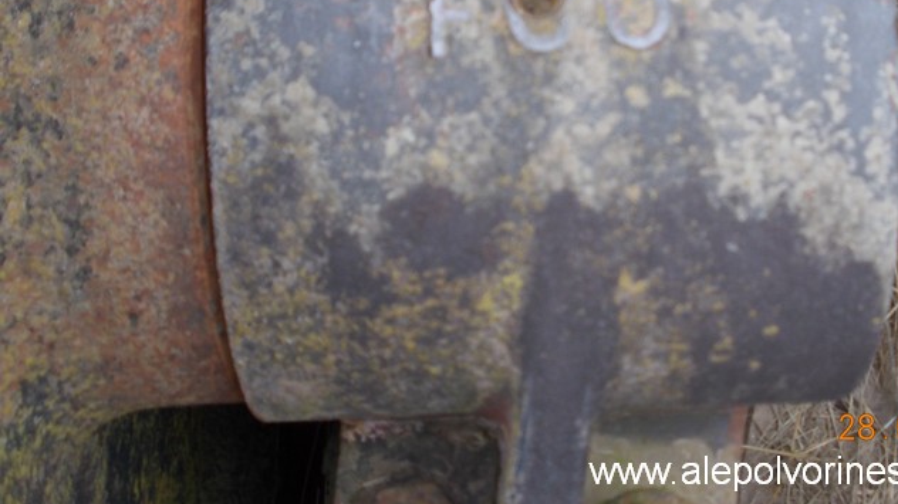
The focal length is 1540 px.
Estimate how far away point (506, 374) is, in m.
0.49
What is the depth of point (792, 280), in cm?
48.1
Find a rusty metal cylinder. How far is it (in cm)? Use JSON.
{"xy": [549, 97], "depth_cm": 46.3}
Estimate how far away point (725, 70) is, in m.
0.47
